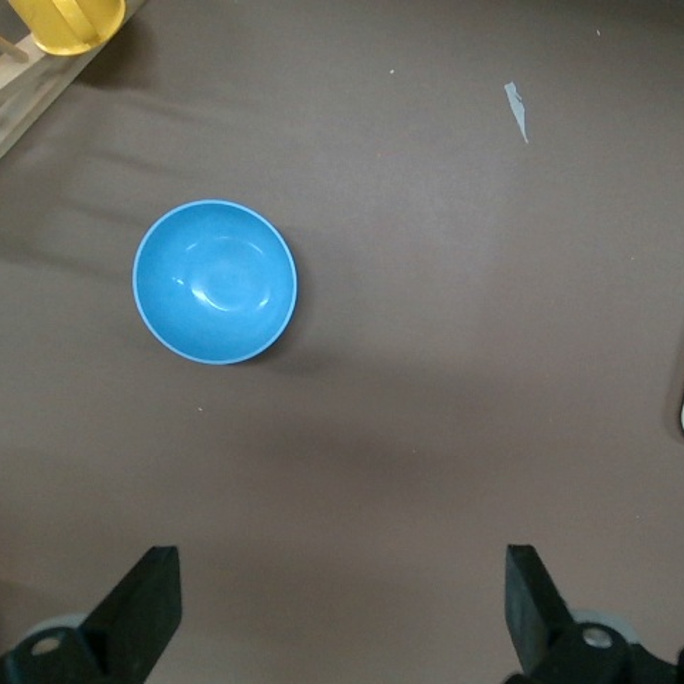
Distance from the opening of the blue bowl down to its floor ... 3.7 cm
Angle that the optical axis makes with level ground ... 82 deg
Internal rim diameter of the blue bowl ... 12.7 cm
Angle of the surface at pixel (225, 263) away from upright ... 79 deg
